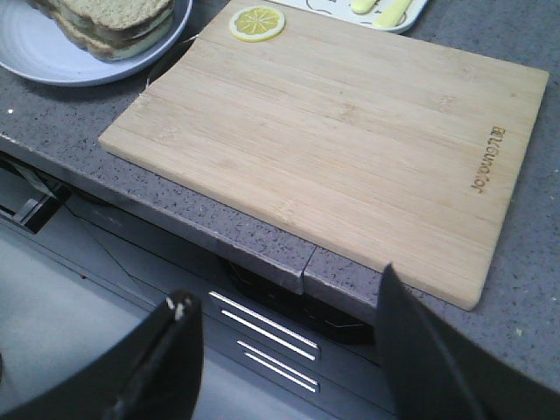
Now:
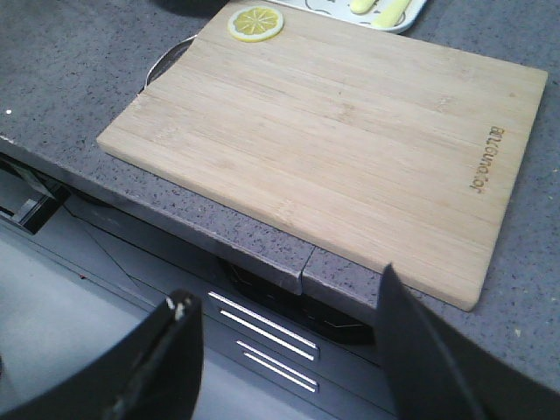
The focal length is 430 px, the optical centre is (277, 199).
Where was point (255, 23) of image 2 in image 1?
[257, 23]
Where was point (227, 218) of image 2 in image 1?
[228, 217]
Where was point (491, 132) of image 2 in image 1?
[492, 132]
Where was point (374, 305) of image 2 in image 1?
[375, 305]
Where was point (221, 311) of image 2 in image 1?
[222, 311]
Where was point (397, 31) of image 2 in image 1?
[398, 31]
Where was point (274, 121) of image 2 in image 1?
[275, 120]
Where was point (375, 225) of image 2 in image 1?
[377, 224]
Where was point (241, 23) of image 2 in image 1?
[243, 23]
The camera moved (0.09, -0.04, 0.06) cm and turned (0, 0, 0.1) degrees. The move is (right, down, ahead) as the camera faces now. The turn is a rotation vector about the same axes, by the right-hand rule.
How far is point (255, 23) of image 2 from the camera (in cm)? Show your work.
Same point in image 1: (257, 23)
Lens distortion: small
Without the rotation = (257, 23) rotated by (0, 0, -0.1) degrees = (257, 23)
Disparity in x = 257 - 255 = 2 px, too small to triangulate
Depth ~ 44.8 cm
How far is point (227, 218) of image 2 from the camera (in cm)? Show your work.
Same point in image 1: (228, 217)
Lens distortion: small
Without the rotation = (228, 217) rotated by (0, 0, -0.1) degrees = (228, 217)
Disparity in x = 228 - 227 = 1 px, too small to triangulate
Depth ~ 34.5 cm
